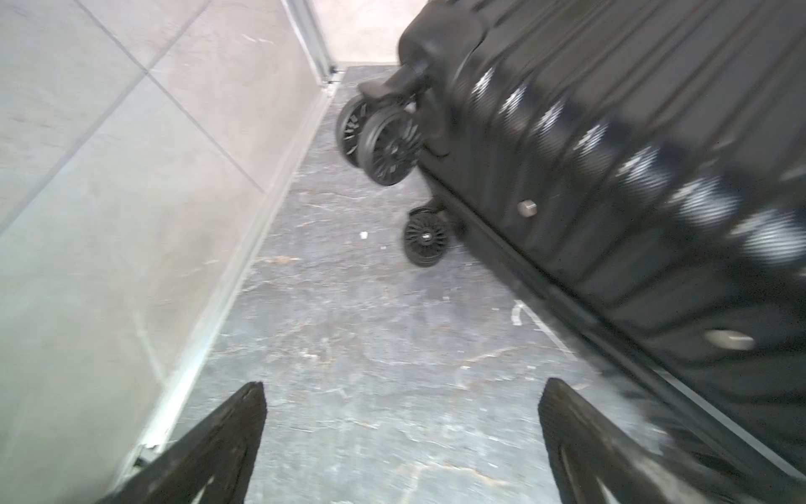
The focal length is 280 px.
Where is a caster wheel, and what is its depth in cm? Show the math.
Location: (426, 229)
Opposite edges: (403, 239), (447, 239)
Span in the image = 447 - 403 = 44 px
Real span ≈ 4.8 cm
Distance = focal length * real span / span in the image = 280 * 4.8 / 44 = 30.5 cm
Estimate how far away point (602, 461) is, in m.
0.069
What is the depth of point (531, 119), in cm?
14.5
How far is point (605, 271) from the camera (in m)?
0.148
